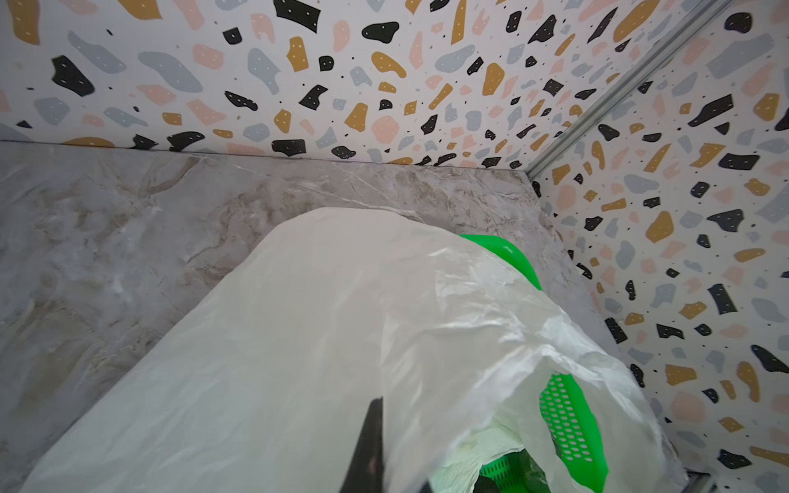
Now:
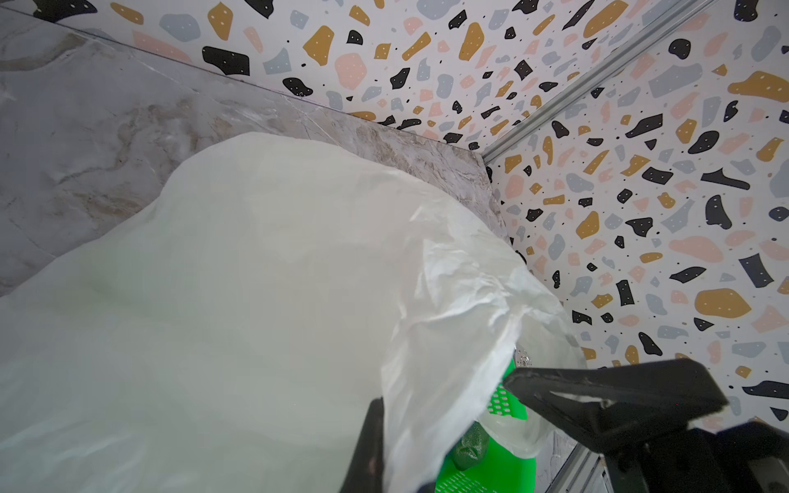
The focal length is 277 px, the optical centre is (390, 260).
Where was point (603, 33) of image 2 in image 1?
[636, 32]
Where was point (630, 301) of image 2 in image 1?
[731, 308]
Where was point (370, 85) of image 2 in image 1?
[404, 136]
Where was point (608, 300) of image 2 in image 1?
[701, 309]
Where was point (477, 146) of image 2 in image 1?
[519, 163]
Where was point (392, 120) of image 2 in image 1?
[428, 159]
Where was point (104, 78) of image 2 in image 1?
[211, 182]
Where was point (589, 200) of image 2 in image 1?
[656, 199]
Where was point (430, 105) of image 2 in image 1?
[462, 139]
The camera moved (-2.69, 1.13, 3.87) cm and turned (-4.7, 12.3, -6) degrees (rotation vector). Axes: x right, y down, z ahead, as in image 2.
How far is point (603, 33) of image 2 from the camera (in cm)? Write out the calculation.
Match in image 1: (636, 32)
Lens distortion: small, but non-square pixels can throw off triangulation
Depth by eye: about 51.9 cm
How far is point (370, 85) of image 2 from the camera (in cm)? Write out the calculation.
Match in image 1: (404, 136)
Lens distortion: small, but non-square pixels can throw off triangulation
Depth by eye: about 48.6 cm
